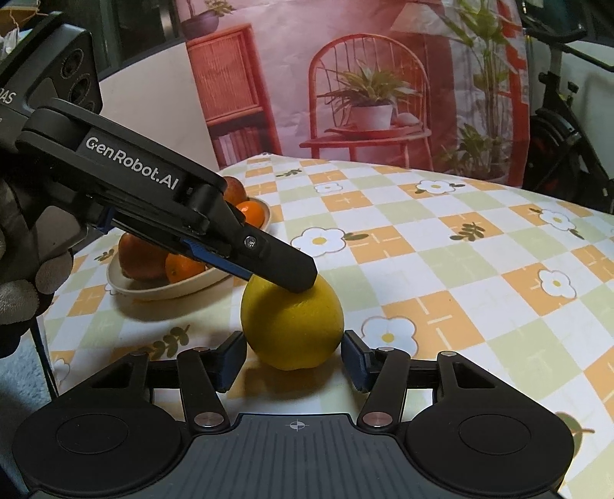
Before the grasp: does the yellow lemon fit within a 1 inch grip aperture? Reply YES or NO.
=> NO.
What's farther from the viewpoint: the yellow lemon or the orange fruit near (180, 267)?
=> My answer is the orange fruit.
